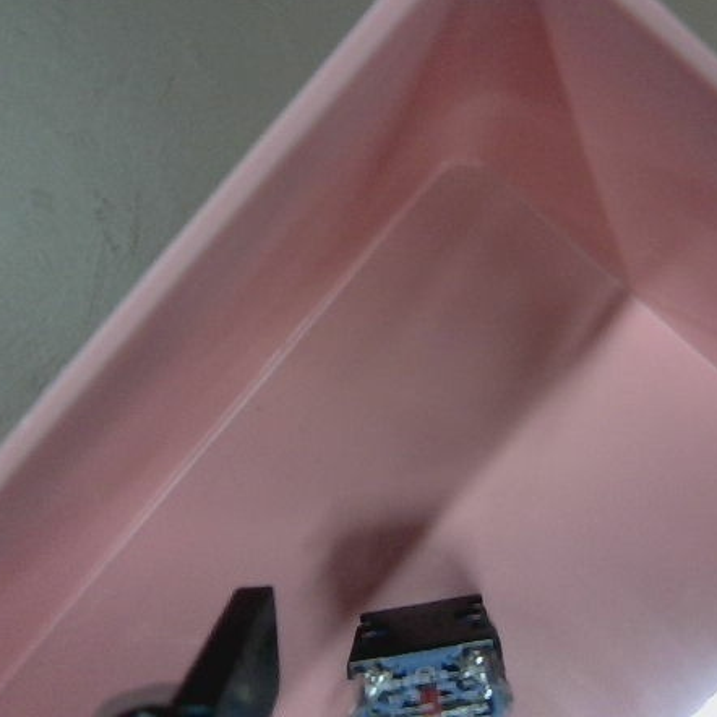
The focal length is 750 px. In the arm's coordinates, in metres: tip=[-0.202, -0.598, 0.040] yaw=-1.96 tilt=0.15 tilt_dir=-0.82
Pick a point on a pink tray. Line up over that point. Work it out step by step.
Pink tray: at (532, 326)
Where the gripper would land: (483, 556)
Error right in the picture ~ 0.014 m
Error up in the picture ~ 0.060 m
Picture right, in the arm's axes = (cos(yaw), sin(yaw)) = (cos(-1.96), sin(-1.96)) = (-0.379, -0.925)
Picture up, in the arm's axes = (-sin(yaw), cos(yaw)) = (0.925, -0.379)
Move = error right * picture right + error up * picture up = 0.014 * (-0.379, -0.925) + 0.060 * (0.925, -0.379) = (0.050, -0.036) m
Target = tip + move = (-0.202, -0.598) + (0.050, -0.036) = (-0.152, -0.634) m
Distance to move = sqrt(0.050**2 + (-0.036)**2) = 0.062 m
Already lined up (within 0.02 m)? 0.062 >= 0.02, so no
